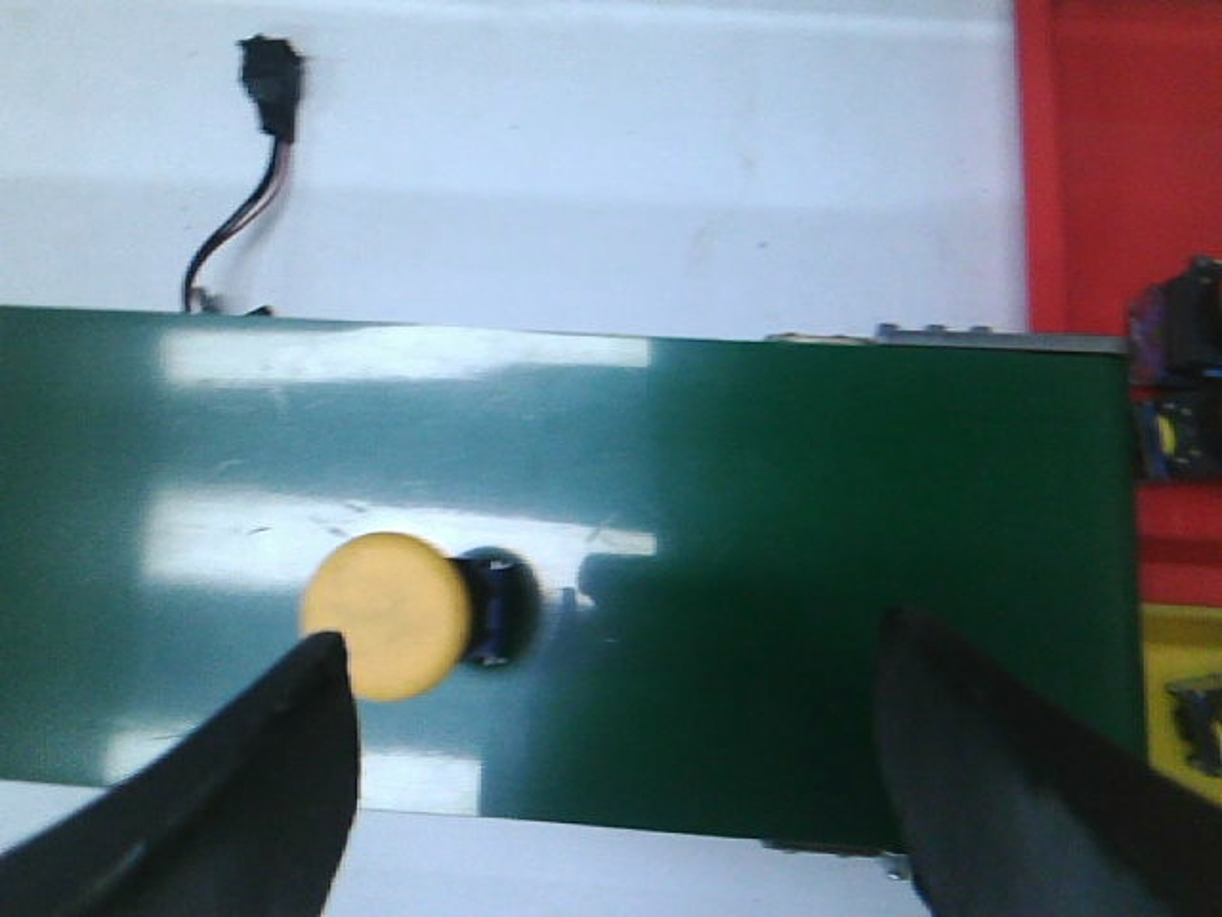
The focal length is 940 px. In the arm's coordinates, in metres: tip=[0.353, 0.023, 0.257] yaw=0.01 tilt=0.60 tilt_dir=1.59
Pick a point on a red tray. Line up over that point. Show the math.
Red tray: at (1117, 75)
Spot straight below the gripper: (632, 679)
Gap right in the image ≈ 0.196 m
Gap up in the image ≈ 0.226 m
Image right, in the arm's axes = (cos(yaw), sin(yaw)) = (cos(0.01), sin(0.01)) = (1.000, 0.010)
Image up, in the arm's axes = (-sin(yaw), cos(yaw)) = (-0.010, 1.000)
Move = gap right · image right + gap up · image up = 0.196 · (1.000, 0.010) + 0.226 · (-0.010, 1.000) = (0.194, 0.228) m
Goal = tip + move = (0.353, 0.023) + (0.194, 0.228) = (0.547, 0.251) m
Length of the move = √(0.194² + 0.228²) = 0.299 m
Lined up before the move (within 0.02 m)? 0.299 ≥ 0.02, so no
